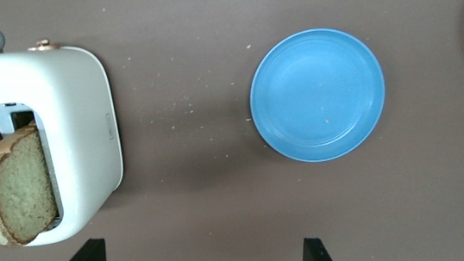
Measured from the gripper's fingertips, the farther of the slice and the blue plate seen at (x=319, y=85) is the blue plate.
To line the toaster up with the gripper, the robot's other arm would have to move it in this image to the right.
In this shot, the vertical image direction of the slice with respect to the toaster is down.
